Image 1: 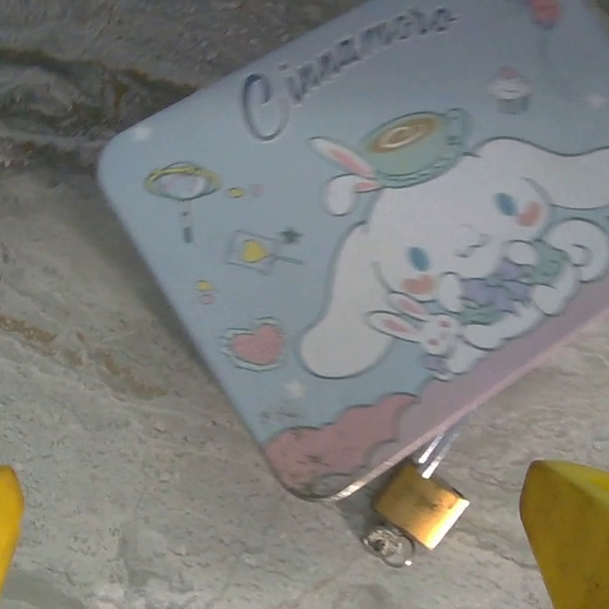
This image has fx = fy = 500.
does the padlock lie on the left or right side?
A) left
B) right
B)

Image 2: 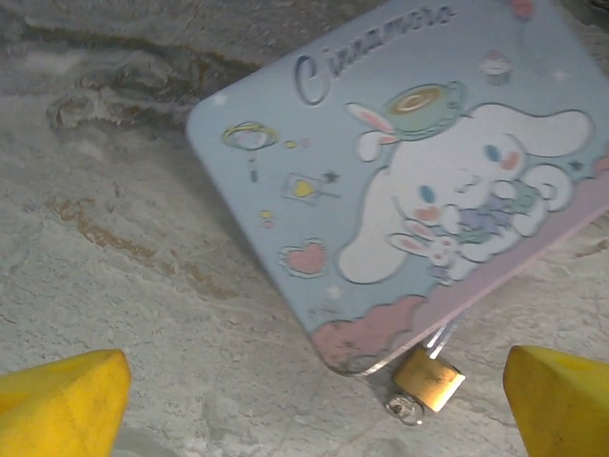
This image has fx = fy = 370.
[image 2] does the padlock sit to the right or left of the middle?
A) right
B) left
A)

